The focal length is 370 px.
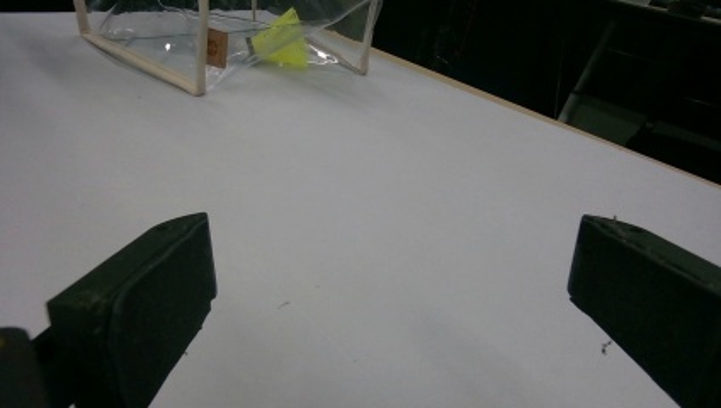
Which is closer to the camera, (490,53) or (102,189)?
(102,189)

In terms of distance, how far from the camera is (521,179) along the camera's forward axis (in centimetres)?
30.5

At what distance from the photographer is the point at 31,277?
16.2cm

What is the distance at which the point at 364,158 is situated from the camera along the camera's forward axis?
0.293 m

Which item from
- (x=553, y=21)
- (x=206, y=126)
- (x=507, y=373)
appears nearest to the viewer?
(x=507, y=373)

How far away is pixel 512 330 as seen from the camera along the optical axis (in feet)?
0.588

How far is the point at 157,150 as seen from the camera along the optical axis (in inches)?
10.14

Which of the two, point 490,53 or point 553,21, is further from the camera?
point 490,53

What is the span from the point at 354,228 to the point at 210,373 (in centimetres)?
11.0

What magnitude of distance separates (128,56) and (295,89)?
16.5 cm

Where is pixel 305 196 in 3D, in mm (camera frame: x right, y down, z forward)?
(-36, -5, 241)

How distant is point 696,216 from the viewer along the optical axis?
29.8cm

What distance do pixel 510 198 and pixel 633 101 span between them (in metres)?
1.419

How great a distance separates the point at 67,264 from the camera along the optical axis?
17.0cm

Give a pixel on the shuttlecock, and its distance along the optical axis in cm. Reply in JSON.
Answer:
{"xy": [281, 41], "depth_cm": 40.8}

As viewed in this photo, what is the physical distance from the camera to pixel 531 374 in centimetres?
16.1

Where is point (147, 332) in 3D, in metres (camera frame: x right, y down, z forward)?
(-0.036, 0.022, 0.063)

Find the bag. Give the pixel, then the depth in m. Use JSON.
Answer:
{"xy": [160, 38], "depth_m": 0.393}
